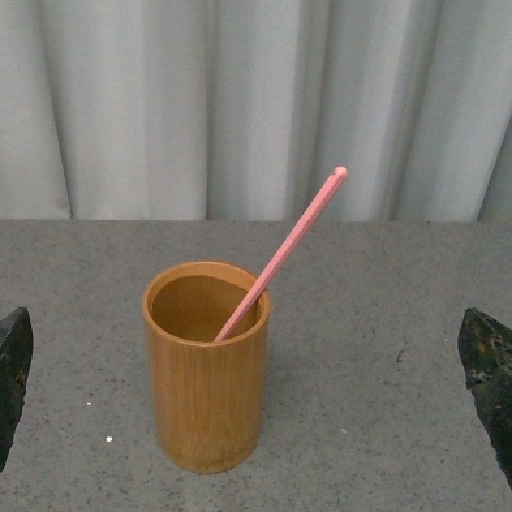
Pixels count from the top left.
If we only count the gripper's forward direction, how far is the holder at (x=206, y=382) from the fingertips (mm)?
144
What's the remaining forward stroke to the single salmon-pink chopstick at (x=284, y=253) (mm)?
185
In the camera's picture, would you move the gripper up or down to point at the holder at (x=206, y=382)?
down
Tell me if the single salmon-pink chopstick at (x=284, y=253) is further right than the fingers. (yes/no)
yes
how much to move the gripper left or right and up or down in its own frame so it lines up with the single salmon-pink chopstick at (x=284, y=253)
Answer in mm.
right: 47; down: 115
